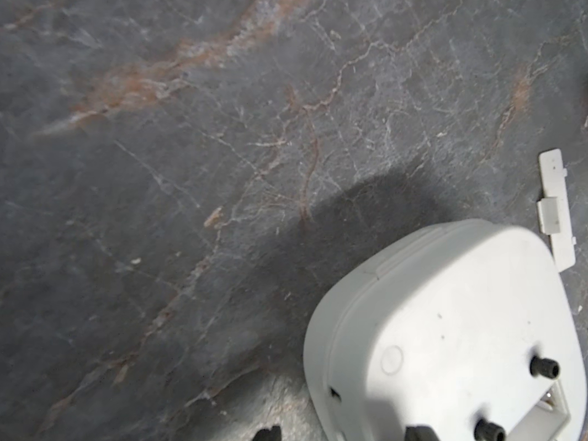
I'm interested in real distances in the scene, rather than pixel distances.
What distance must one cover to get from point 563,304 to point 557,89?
0.110 m

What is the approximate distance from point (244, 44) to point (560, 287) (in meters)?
0.137

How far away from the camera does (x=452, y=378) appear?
10.8 centimetres

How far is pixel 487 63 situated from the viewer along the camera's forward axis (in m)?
0.161

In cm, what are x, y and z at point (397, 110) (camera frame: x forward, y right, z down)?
(14.2, 4.1, -4.0)

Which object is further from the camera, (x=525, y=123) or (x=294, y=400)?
(x=525, y=123)

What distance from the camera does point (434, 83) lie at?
5.88 inches

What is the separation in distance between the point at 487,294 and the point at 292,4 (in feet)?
0.363

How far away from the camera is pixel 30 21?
10.3cm

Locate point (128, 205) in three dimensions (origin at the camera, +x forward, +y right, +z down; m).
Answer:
(0.109, -0.045, -0.004)

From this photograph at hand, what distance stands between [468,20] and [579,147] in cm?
9.3

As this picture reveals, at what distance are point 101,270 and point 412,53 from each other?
12.9cm

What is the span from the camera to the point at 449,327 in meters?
0.107

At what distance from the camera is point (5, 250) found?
3.92 inches

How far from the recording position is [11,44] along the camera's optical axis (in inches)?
4.01

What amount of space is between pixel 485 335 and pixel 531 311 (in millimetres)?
24

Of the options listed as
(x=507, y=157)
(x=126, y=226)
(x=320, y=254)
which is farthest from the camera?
(x=507, y=157)

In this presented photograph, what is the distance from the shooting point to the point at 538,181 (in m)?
0.172

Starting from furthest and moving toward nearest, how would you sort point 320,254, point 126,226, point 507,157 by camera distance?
point 507,157, point 320,254, point 126,226

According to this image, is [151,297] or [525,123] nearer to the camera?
[151,297]

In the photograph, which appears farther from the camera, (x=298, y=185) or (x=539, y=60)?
(x=539, y=60)

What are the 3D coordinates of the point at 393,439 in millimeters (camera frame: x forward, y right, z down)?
(100, 29, 59)

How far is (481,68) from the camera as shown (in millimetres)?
159
